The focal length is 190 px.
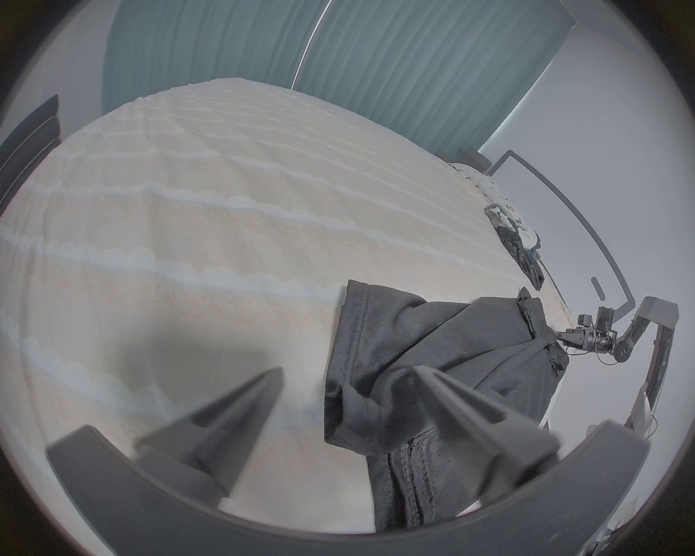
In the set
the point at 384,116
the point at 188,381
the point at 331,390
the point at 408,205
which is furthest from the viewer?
the point at 384,116

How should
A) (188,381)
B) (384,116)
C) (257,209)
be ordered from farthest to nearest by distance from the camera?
(384,116) → (257,209) → (188,381)

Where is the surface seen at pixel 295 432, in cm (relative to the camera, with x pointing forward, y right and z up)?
(7.8, -2.7, -8.0)

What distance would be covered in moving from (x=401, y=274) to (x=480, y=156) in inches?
79.13

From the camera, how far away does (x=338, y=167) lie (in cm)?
26.7

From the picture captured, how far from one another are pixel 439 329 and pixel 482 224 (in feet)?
1.858

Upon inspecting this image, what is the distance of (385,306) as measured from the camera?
13.9 centimetres

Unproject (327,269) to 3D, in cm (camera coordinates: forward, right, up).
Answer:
(14.9, -1.6, 0.6)

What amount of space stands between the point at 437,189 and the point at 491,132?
5.835 feet

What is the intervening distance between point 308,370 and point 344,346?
0.092 ft

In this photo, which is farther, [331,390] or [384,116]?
[384,116]

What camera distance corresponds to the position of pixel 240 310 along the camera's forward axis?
0.102 metres

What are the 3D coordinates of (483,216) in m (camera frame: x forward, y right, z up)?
(0.637, 0.553, 0.250)

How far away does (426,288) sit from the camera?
192 millimetres

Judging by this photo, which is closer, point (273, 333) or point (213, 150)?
point (273, 333)

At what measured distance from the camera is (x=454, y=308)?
0.591 ft

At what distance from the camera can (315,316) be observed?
0.123 metres

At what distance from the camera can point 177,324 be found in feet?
0.261

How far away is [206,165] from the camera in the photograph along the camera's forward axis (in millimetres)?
153

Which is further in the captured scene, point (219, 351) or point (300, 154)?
point (300, 154)

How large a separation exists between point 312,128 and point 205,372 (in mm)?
469

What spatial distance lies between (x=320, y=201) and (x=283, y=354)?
0.520 feet

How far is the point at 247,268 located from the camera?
4.68 inches
